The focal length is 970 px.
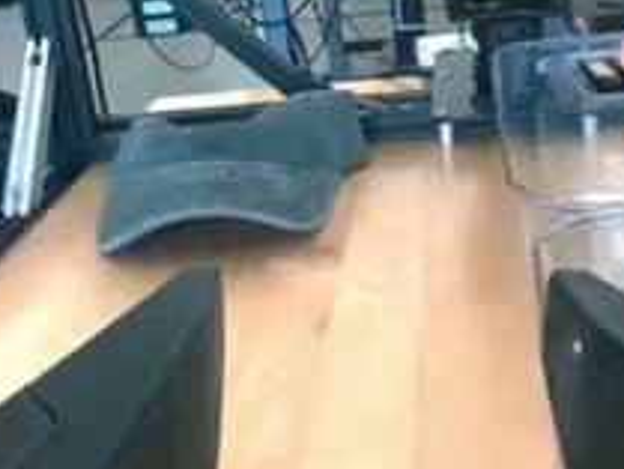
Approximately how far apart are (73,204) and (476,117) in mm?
320

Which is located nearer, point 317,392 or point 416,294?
point 317,392

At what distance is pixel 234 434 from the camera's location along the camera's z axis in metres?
0.44

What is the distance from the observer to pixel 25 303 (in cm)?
58.4

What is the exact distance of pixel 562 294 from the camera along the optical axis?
103 mm

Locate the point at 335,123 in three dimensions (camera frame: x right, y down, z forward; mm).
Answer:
(18, -86, 757)

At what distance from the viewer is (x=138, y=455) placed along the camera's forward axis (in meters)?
0.07

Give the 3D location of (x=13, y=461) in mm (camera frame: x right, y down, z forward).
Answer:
(-20, 15, 67)

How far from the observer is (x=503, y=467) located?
0.40m

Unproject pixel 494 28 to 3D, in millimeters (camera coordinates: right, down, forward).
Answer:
(139, -158, 744)

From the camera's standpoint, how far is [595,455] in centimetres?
9.4

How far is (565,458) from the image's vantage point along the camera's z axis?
10.2 centimetres

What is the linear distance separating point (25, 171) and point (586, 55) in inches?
17.06

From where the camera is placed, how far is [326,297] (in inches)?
21.49

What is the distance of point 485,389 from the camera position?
448 mm

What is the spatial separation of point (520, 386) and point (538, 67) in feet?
1.06

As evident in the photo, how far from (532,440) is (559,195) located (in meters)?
0.26

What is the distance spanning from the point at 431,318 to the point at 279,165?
225 millimetres

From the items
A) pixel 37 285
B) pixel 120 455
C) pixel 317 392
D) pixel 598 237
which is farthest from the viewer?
pixel 37 285

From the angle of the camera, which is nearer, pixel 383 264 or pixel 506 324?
pixel 506 324

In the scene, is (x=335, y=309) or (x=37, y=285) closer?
(x=335, y=309)

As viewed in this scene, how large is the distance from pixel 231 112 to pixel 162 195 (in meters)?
0.23

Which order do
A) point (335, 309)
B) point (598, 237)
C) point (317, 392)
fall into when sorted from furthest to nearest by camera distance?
point (335, 309) → point (317, 392) → point (598, 237)
